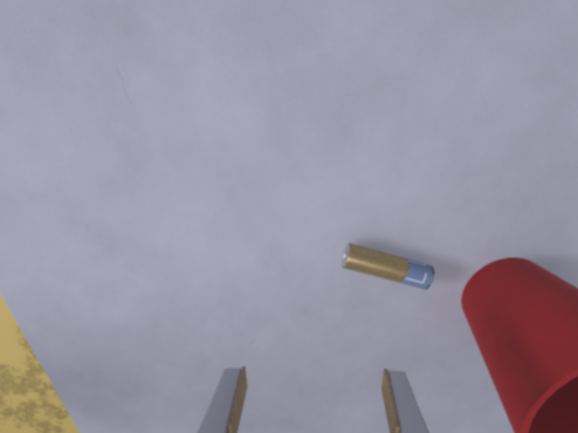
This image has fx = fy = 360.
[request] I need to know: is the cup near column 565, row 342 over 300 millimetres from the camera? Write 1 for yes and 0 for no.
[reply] 0
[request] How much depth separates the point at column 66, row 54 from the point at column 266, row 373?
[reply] ~64 millimetres
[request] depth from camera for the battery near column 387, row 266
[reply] ~190 millimetres
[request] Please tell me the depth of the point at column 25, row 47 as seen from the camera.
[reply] ~175 millimetres
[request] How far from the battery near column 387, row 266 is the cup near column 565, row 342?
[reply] ~84 millimetres
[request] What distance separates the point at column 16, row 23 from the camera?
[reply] ~172 millimetres
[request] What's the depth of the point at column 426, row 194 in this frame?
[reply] ~189 millimetres
